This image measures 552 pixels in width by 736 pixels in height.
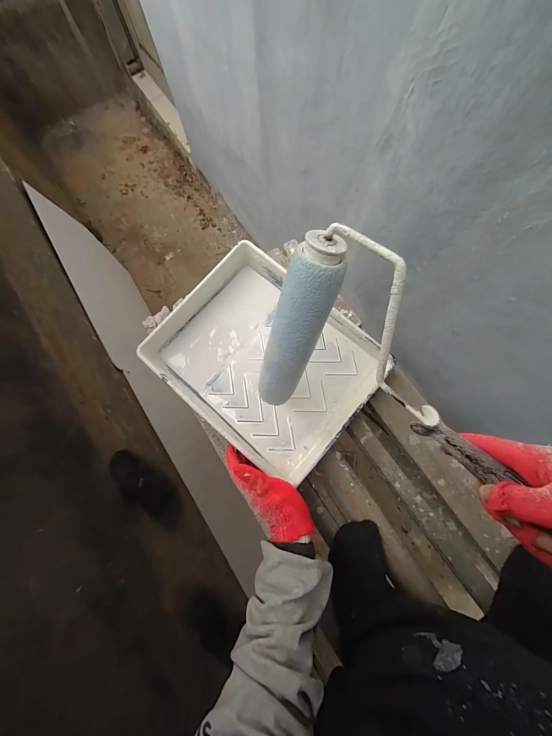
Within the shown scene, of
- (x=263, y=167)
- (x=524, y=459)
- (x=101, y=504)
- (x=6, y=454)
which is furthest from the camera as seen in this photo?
(x=263, y=167)

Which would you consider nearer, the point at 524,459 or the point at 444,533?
the point at 524,459

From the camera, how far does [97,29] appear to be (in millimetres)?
1679

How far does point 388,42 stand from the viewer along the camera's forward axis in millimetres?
434

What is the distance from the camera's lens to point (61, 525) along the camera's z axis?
613 mm

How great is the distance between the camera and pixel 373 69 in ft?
1.567

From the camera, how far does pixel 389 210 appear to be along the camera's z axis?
2.057 ft

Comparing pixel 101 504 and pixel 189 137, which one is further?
pixel 189 137

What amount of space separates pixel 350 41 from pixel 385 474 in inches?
30.87

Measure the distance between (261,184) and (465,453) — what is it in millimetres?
1230

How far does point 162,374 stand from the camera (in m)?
0.456

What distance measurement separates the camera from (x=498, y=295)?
0.524 m

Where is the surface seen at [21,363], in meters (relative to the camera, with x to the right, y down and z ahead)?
(-0.737, -0.013, 0.789)

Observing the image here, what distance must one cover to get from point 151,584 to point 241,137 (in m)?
1.523

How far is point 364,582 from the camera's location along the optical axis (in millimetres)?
413

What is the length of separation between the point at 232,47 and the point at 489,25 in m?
0.756

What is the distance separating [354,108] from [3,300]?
46.54 inches

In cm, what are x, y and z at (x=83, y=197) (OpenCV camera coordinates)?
(-128.9, -113.9, 182.0)

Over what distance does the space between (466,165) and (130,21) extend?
239.9 cm

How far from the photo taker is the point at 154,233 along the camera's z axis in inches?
69.66

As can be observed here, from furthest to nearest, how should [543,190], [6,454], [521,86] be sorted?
[6,454], [543,190], [521,86]

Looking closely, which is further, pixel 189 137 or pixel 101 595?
pixel 189 137

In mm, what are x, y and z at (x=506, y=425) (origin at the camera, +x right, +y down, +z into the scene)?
(606, 151, 716)
